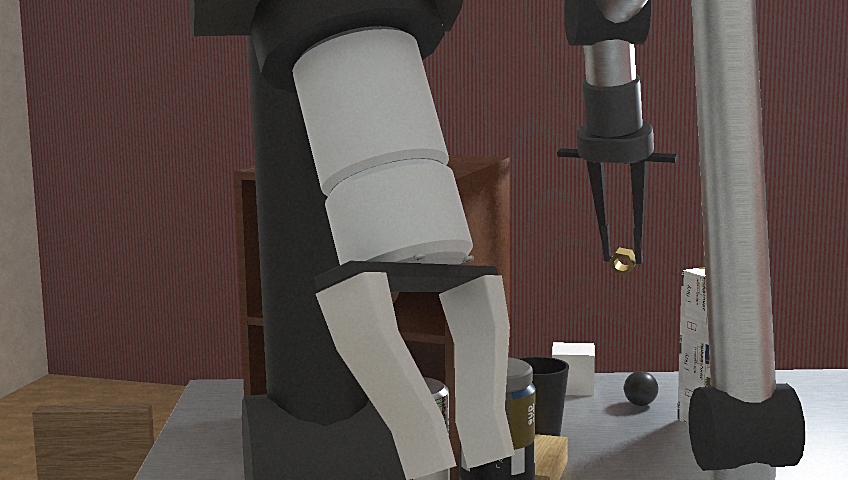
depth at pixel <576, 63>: 3.78 meters
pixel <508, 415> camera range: 1.03 meters
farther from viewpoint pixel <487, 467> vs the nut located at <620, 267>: The nut located at <620, 267>
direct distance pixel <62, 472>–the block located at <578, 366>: 1.75 meters
